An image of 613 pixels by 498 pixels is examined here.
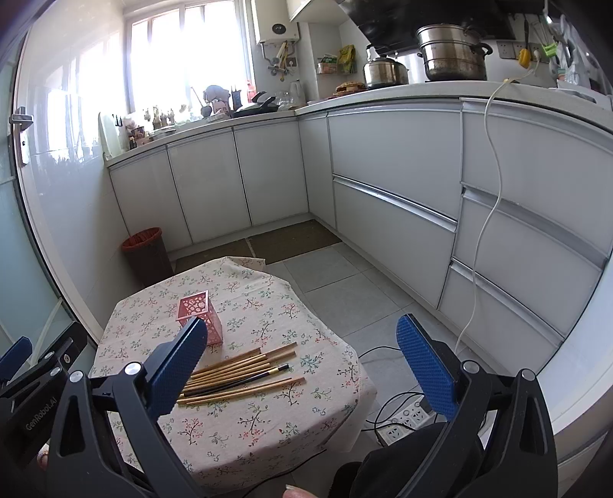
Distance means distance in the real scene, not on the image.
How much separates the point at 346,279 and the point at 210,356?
727mm

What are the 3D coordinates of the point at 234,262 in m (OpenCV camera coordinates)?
(-0.244, 0.032, 0.820)

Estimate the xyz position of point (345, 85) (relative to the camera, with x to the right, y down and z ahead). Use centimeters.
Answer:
(26.8, -104.0, 117.8)

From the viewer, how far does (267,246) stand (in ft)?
4.643

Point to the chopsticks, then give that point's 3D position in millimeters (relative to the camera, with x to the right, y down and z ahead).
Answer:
(242, 371), at (-118, 231, 410)

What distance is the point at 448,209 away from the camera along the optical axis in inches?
21.43

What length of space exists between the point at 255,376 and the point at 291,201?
1.258 m

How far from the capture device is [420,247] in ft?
2.321

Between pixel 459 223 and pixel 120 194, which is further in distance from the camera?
pixel 120 194

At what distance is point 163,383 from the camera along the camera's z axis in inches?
2.67

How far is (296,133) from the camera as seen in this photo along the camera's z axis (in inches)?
51.85

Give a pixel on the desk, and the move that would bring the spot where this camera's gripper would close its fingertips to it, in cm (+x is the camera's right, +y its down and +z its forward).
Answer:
(268, 433), offset (-5.6, 25.6, 16.9)

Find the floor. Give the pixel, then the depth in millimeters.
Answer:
[345, 294], 959 millimeters

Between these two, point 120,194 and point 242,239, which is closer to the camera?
point 120,194

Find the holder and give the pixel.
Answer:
[198, 314]

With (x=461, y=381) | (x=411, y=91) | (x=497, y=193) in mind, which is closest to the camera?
(x=461, y=381)

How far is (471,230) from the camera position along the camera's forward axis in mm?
489

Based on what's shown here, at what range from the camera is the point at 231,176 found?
1.293 metres

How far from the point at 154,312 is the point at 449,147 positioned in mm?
930

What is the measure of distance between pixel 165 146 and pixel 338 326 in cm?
126.6

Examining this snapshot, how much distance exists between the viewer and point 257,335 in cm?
49.8
